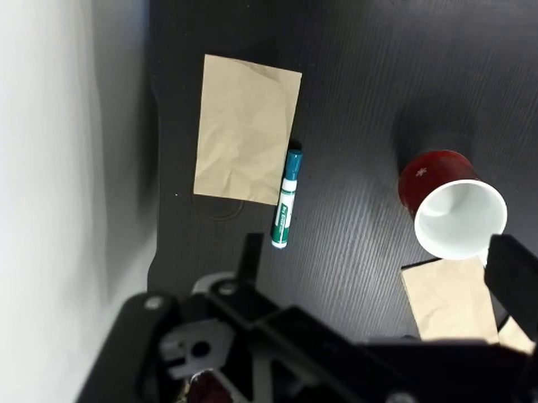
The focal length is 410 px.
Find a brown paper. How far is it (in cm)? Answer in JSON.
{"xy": [250, 90], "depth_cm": 46.3}
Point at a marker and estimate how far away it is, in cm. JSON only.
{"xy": [283, 219], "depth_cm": 51.4}
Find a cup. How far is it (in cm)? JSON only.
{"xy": [454, 205], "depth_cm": 50.6}
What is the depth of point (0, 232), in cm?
43.9
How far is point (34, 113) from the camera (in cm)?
45.6
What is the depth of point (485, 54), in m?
0.439
